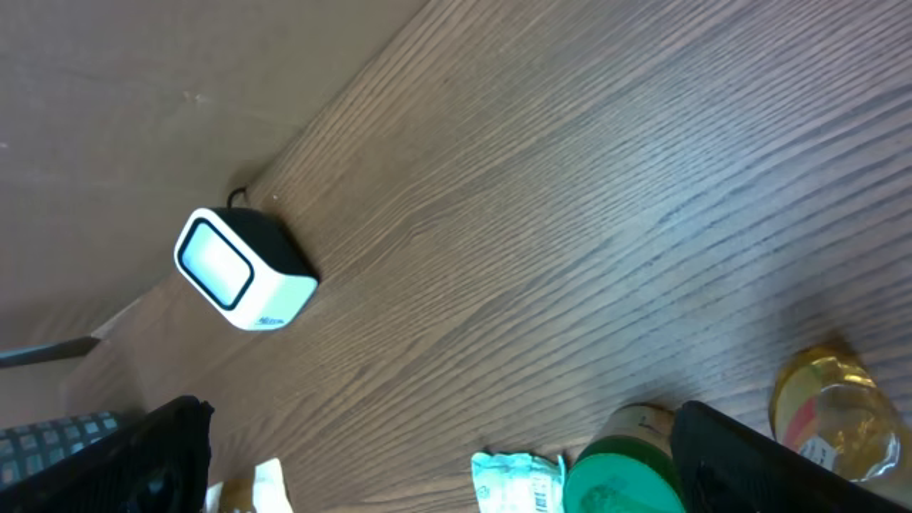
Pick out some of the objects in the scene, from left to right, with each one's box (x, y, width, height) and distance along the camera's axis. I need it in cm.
- green lid jar: [563, 405, 122, 108], 24.0 cm
- clear bottle with gold cap: [770, 348, 142, 158], 21.0 cm

